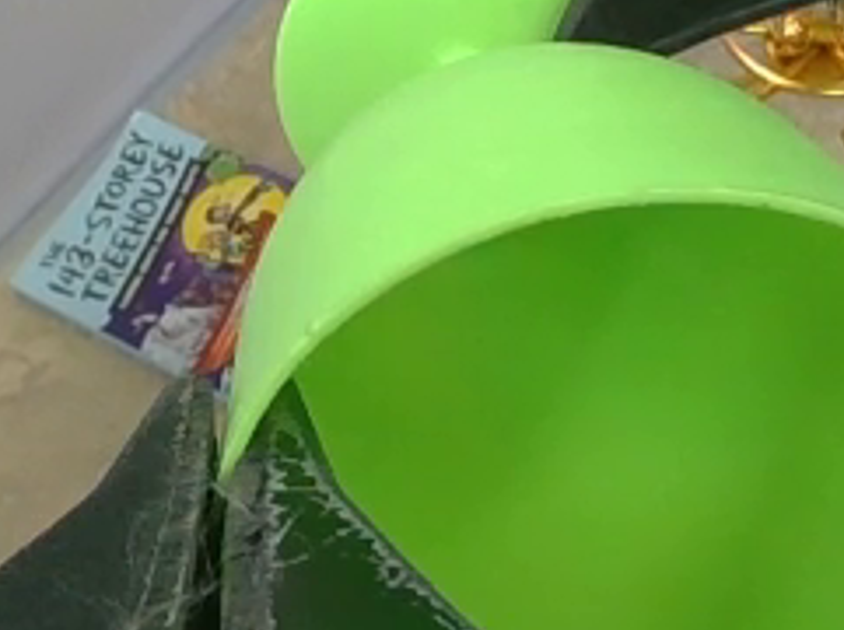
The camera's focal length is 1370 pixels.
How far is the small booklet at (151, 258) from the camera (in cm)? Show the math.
Physical size ≈ 12.8 cm
Edge pixels: (113, 340), (205, 143)
Size in the image = √((205 - 113)² + (340 - 143)²) = 217 px
Distance = focal length × physical size / size in the image = 1370 × 12.8 / 217 = 80.8 cm
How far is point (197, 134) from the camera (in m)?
0.835
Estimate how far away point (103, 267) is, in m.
0.756
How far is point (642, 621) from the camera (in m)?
0.171
